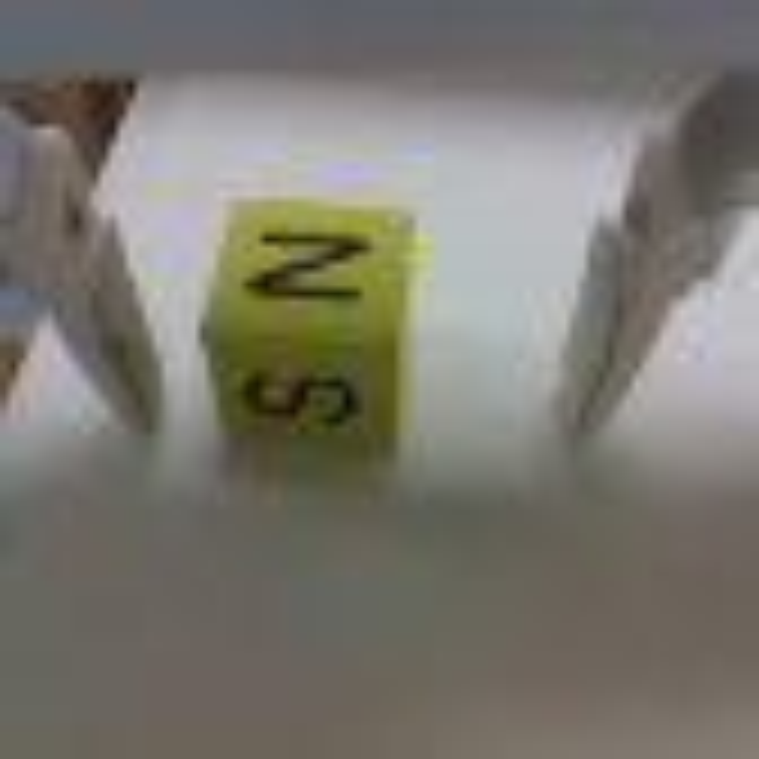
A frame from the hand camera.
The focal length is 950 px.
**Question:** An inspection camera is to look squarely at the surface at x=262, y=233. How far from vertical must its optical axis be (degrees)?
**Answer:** around 1°

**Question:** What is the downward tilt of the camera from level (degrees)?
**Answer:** around 53°

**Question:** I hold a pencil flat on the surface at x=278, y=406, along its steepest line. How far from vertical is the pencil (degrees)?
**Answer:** around 4°

